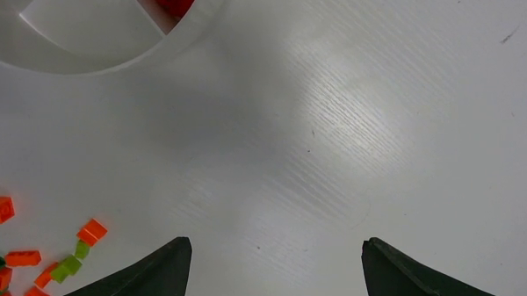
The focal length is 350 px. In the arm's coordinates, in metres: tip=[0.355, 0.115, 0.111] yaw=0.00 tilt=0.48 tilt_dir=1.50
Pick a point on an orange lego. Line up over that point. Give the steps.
Orange lego: at (93, 231)
Going straight down, the gripper lands at: (270, 161)
Offset right in the picture ≈ -0.144 m
Offset up in the picture ≈ -0.057 m
Picture right, in the arm's axes = (cos(yaw), sin(yaw)) = (cos(0.00), sin(0.00)) = (1.000, 0.000)
Picture up, in the arm's axes = (-sin(yaw), cos(yaw)) = (0.000, 1.000)
Move = offset right × picture right + offset up × picture up = -0.144 × (1.000, 0.000) + (-0.057) × (0.000, 1.000) = (-0.144, -0.057) m
Goal = tip + move = (0.355, 0.115) + (-0.144, -0.057) = (0.211, 0.058) m
Distance to move = √((-0.144)² + (-0.057)²) = 0.155 m
Lined up already (within 0.02 m)? 0.155 ≥ 0.02, so no
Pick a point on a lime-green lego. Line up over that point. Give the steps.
Lime-green lego: at (83, 249)
Going straight down, the gripper lands at: (270, 161)
Offset right in the picture ≈ -0.153 m
Offset up in the picture ≈ -0.071 m
Picture right, in the arm's axes = (cos(yaw), sin(yaw)) = (cos(0.00), sin(0.00)) = (1.000, 0.000)
Picture up, in the arm's axes = (-sin(yaw), cos(yaw)) = (0.000, 1.000)
Move = offset right × picture right + offset up × picture up = -0.153 × (1.000, 0.000) + (-0.071) × (0.000, 1.000) = (-0.153, -0.071) m
Goal = tip + move = (0.355, 0.115) + (-0.153, -0.071) = (0.202, 0.044) m
Distance to move = √((-0.153)² + (-0.071)²) = 0.169 m
Lined up already (within 0.02 m)? 0.169 ≥ 0.02, so no
